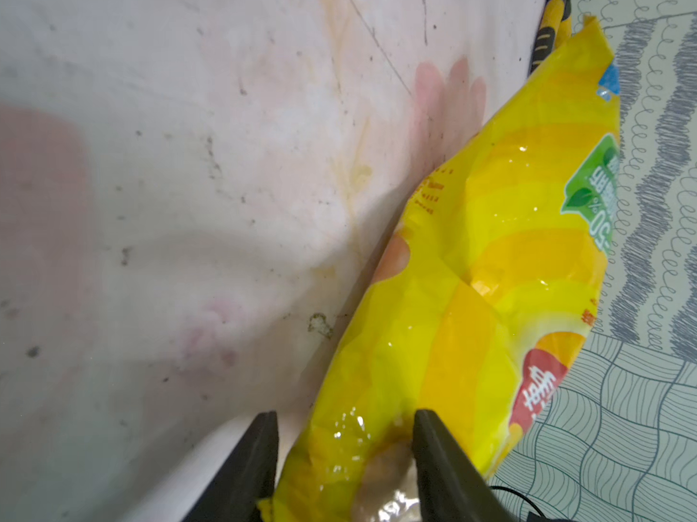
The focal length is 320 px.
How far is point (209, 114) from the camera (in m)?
0.078
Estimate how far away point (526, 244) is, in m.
0.124
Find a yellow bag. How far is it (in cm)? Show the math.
Pixel: (489, 267)
Opposite edges: (383, 255), (578, 353)
Apparent size = √((578 − 383)² + (353 − 255)²) = 218 px
Real size ≈ 8.6 cm
Distance = focal length × real size / apparent size = 320 × 8.6 / 218 = 12.6 cm
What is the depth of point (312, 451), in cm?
8.6
